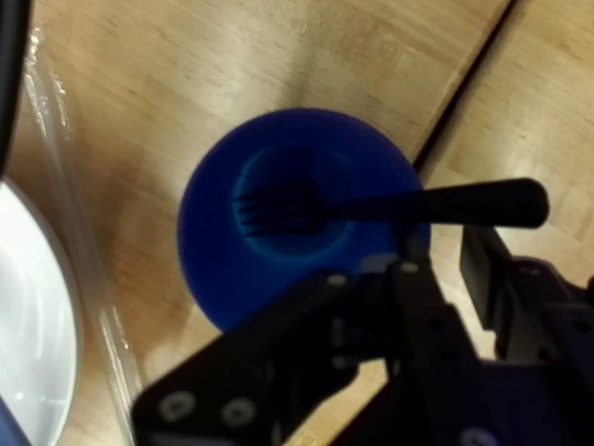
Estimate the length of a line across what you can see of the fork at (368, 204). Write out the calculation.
Physical span ≈ 10.1 cm
Opposite edges: (237, 209), (547, 199)
Span in the image = sqrt((547 - 237)^2 + (209 - 199)^2) = 310 px
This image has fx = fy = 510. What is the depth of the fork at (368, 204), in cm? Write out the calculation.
Depth = focal length * physical span / span in the image = 510 * 10.1 / 310 = 16.6 cm
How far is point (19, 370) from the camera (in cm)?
23.6
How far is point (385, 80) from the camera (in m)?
0.257
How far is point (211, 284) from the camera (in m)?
0.173
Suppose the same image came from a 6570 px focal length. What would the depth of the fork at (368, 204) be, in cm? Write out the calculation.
Depth = focal length * physical span / span in the image = 6570 * 10.1 / 310 = 214.1 cm
